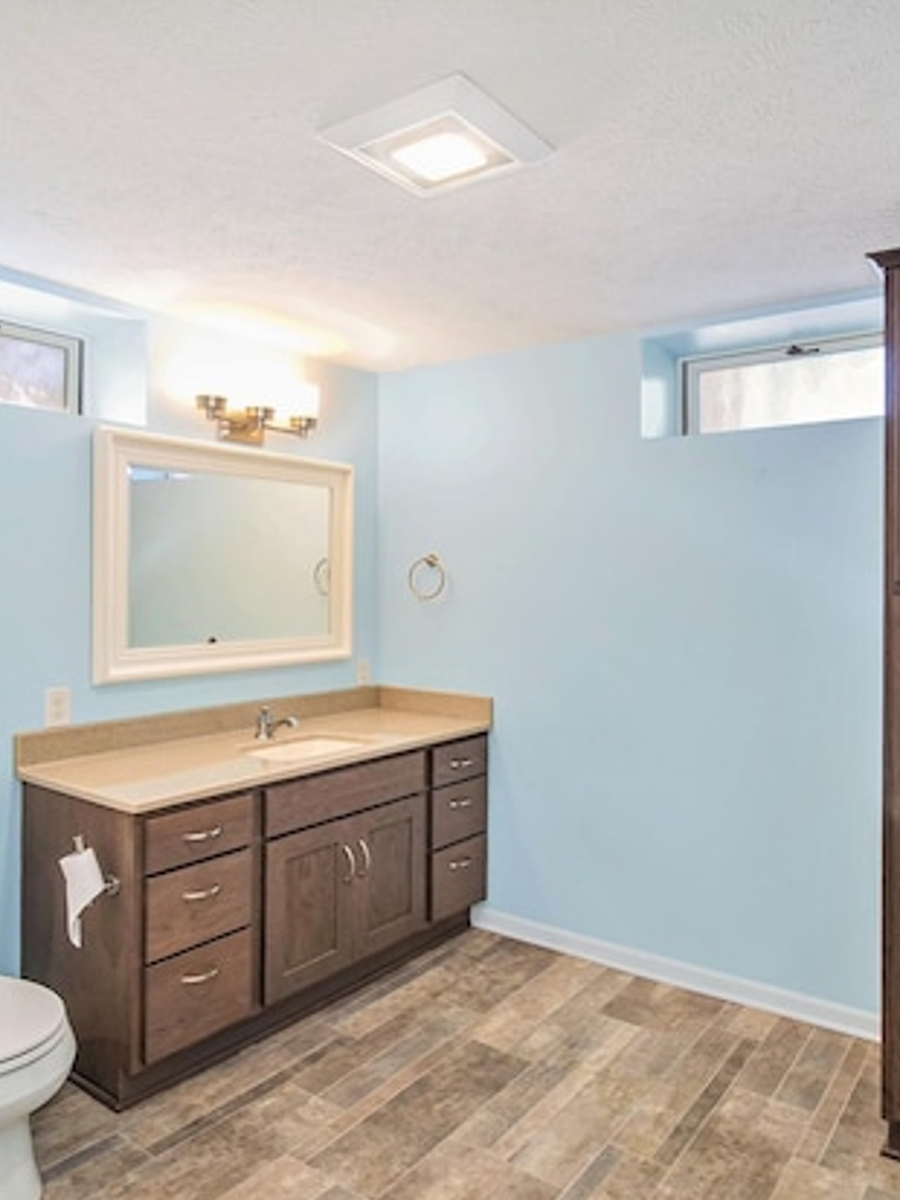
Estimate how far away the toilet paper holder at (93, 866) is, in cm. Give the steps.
Opposite edges: (73, 837), (117, 892)
Physical span ~ 18.4 cm
Span in the image = sqrt((117 - 73)**2 + (892 - 837)**2) = 70 px
Focal length ~ 930 px
Depth = focal length * physical span / span in the image = 930 * 18.4 / 70 = 244.5 cm
